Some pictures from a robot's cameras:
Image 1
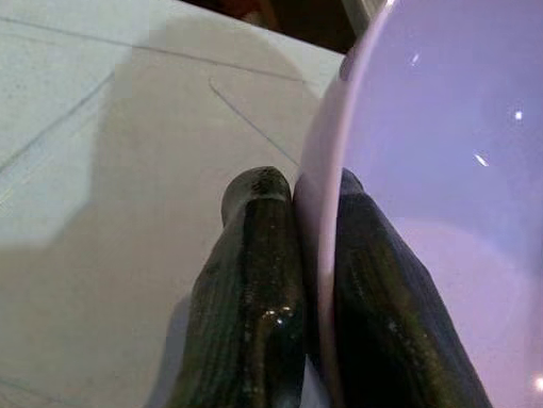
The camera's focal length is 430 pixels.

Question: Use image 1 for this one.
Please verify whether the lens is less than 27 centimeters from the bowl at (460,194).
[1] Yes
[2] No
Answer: 1

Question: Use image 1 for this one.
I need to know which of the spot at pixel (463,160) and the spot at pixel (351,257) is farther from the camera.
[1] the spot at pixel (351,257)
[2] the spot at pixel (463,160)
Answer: 2

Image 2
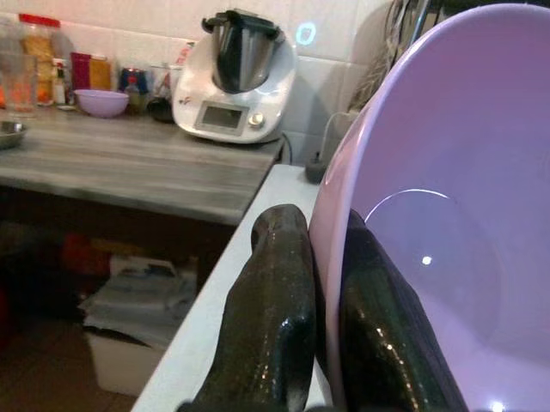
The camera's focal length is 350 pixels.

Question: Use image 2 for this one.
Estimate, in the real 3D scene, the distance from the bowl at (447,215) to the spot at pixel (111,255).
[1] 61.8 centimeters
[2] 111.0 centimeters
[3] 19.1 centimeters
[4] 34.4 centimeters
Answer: 2

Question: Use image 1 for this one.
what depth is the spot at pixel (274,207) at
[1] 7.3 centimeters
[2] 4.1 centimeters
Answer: 1

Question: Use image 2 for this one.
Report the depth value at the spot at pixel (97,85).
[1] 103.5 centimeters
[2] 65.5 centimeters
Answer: 1

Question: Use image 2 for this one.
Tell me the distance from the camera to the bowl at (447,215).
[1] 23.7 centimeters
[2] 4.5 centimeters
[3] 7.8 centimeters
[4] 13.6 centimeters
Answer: 4

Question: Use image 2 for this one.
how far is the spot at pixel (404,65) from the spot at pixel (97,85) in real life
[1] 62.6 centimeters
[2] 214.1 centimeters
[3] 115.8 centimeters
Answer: 3

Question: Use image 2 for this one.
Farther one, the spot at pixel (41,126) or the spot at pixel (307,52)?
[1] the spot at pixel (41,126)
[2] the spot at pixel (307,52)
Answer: 2

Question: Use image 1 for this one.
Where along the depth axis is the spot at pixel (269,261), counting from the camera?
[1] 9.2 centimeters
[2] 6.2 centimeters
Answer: 2

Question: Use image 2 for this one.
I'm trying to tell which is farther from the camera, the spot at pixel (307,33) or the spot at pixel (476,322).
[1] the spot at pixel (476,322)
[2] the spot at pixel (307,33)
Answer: 2

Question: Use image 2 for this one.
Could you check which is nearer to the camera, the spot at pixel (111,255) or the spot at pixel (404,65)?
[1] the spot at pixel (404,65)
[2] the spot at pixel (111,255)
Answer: 1

